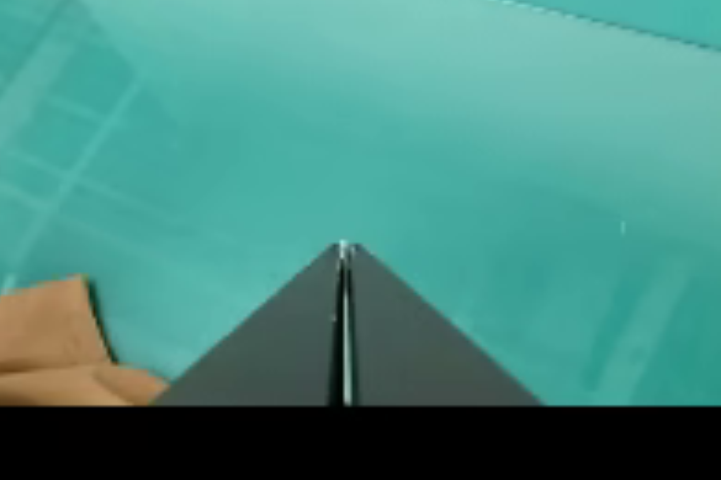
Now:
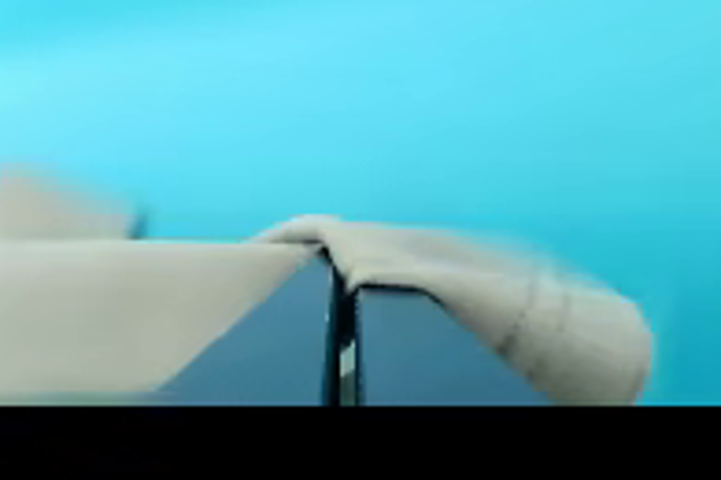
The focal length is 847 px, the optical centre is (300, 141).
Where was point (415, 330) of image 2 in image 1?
on the gripper
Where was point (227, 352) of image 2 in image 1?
on the gripper
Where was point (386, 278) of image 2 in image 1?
moved
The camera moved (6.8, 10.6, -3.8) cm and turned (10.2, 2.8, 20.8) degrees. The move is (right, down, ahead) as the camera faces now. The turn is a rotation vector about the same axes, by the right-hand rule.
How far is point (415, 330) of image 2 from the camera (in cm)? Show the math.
Match in image 1: it moves with the camera, so can't triangulate
Depth by eye ≈ 12.7 cm
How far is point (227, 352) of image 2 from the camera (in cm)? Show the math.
Match in image 1: it moves with the camera, so can't triangulate
Depth by eye ≈ 11.6 cm
